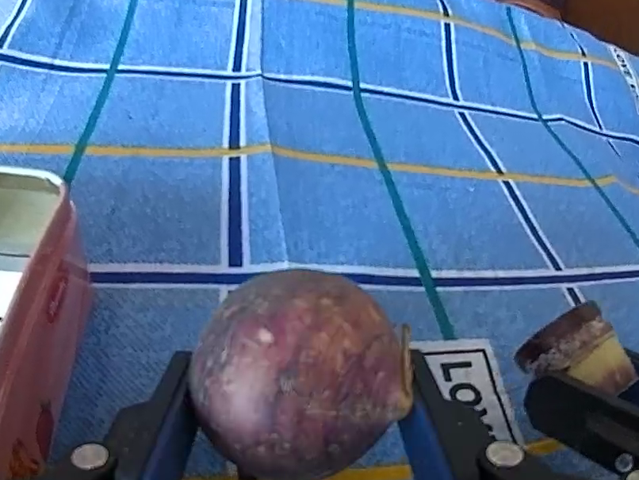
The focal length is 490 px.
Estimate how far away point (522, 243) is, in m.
0.224
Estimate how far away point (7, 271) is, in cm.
15.7
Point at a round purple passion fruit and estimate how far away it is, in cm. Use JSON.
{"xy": [295, 385], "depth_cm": 8.9}
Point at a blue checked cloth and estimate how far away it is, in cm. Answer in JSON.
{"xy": [238, 113], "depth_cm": 25.9}
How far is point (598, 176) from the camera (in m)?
0.285
